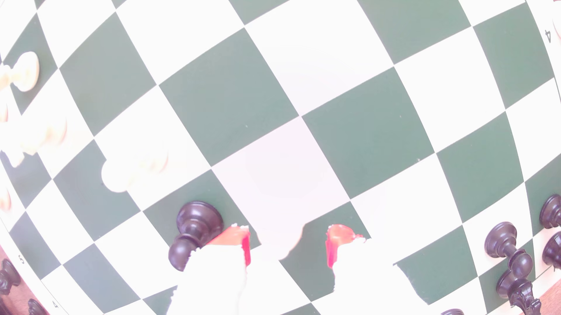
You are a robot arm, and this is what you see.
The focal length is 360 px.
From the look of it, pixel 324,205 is 134 mm from the camera.
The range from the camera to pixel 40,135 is 107 mm.
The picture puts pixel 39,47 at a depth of 110 mm.
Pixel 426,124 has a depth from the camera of 123 mm.
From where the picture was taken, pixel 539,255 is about 146 mm away.
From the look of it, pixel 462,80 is 117 mm from the camera.
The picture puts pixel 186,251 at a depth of 112 mm.
